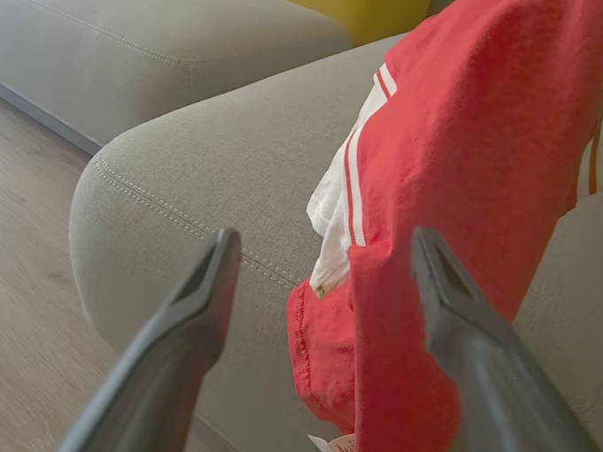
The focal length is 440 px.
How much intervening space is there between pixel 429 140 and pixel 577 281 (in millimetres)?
284

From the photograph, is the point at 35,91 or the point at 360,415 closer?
the point at 360,415

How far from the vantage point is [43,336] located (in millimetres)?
678

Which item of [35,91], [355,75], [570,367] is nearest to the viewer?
[570,367]

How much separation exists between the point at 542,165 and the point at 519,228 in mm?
24

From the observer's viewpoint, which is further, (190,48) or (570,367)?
(190,48)

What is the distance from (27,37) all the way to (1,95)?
0.319 m

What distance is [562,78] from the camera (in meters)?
0.140

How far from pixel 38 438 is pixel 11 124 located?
2.840 feet

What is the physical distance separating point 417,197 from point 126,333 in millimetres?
433

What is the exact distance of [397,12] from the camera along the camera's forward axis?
1.058 metres

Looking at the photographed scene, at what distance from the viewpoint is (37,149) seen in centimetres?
105.0

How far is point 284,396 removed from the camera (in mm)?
372

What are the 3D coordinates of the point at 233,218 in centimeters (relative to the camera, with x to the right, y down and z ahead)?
(-6.0, -0.8, 38.8)

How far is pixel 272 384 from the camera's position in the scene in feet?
1.229

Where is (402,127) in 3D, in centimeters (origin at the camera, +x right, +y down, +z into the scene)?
(4.2, -4.1, 17.8)

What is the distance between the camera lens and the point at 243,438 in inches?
17.45

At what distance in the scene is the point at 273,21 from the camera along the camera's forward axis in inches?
34.04

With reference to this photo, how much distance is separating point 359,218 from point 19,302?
0.712 metres

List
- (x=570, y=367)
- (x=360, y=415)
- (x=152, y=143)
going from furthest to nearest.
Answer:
1. (x=152, y=143)
2. (x=570, y=367)
3. (x=360, y=415)

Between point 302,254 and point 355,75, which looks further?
point 355,75

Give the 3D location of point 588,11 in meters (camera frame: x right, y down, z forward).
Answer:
(0.099, -0.074, 0.135)

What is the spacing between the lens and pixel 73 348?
2.194ft
